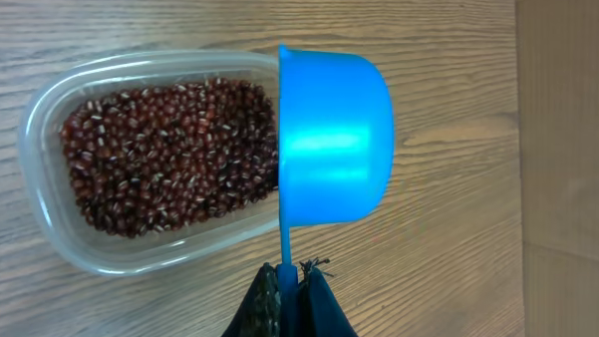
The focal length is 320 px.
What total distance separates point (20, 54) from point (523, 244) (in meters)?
0.671

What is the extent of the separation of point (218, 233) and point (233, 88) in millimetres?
97

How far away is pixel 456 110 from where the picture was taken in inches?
16.45

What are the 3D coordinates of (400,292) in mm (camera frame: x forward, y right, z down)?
(395, 123, 151)

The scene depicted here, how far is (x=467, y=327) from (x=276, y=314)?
0.525 meters

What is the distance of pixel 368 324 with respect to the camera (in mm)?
373

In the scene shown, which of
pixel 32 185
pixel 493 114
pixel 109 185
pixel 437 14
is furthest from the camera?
pixel 493 114

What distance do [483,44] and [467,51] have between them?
0.039 m

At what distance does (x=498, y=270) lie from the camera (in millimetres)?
506

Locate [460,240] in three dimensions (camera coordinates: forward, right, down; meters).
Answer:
(0.448, 0.224, 0.100)

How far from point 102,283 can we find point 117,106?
0.435 feet

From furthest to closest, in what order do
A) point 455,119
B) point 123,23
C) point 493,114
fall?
point 493,114 → point 455,119 → point 123,23

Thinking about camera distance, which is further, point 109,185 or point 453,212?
point 453,212

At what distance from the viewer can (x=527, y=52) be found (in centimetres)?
46.5

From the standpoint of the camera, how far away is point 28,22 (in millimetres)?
198

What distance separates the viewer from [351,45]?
1.064 ft

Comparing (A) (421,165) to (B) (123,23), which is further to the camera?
(A) (421,165)

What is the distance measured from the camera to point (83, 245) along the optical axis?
0.165 meters

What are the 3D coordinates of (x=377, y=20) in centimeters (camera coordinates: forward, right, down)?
(33.8, 8.2, -15.6)

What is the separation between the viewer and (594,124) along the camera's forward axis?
0.422m

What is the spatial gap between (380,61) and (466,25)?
16.3 centimetres

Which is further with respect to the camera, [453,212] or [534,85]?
[534,85]

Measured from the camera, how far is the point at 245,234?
0.207 m
